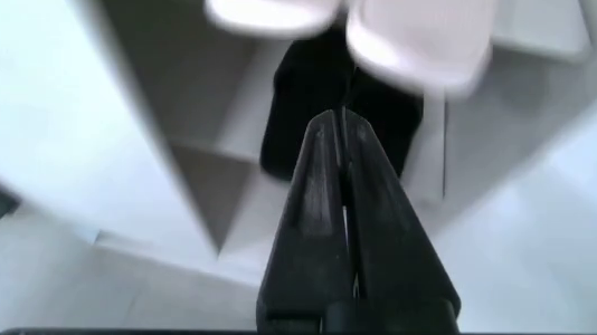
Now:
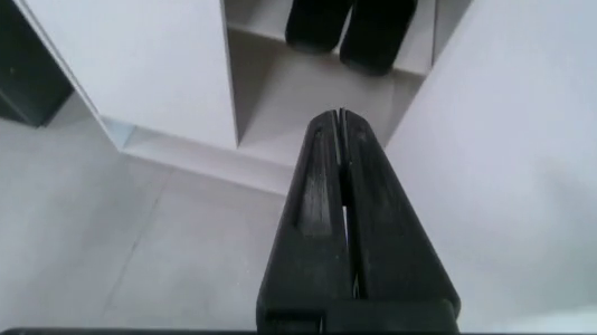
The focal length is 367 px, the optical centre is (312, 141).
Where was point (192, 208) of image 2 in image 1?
[174, 311]
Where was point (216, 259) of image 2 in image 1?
out of view
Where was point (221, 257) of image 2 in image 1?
out of view
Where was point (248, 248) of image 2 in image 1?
out of view
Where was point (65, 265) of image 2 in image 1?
out of view
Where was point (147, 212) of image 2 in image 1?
[121, 319]
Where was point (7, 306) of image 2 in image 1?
out of view
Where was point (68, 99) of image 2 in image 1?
hidden
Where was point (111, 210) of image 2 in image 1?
[80, 317]
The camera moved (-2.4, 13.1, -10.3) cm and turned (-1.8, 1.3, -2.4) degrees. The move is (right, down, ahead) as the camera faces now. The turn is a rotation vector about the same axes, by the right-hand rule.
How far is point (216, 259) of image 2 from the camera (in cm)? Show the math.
In image 1: out of view, so can't triangulate
Depth ≈ 69.5 cm
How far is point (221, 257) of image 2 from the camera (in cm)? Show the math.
In image 1: out of view, so can't triangulate
Depth ≈ 69.8 cm
